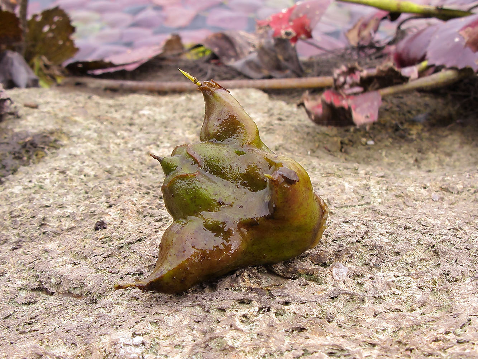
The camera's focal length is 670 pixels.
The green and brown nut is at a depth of 0.125m.
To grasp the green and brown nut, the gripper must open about 0.034m.
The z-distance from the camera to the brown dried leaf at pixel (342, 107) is 0.172m.
